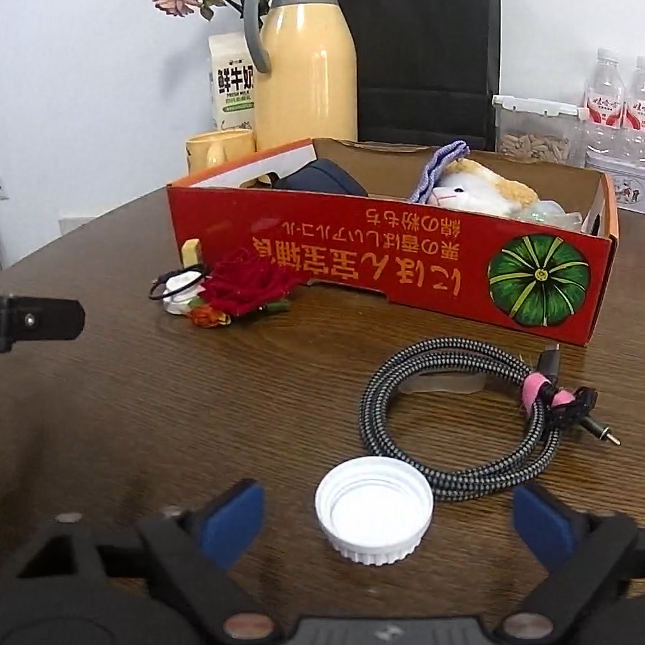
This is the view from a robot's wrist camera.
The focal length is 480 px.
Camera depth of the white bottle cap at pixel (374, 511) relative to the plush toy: closer.
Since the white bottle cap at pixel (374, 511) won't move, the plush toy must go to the left in the image to meet it.
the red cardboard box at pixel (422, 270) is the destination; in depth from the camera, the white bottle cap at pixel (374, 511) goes farther
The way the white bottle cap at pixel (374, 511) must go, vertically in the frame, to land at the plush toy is up.
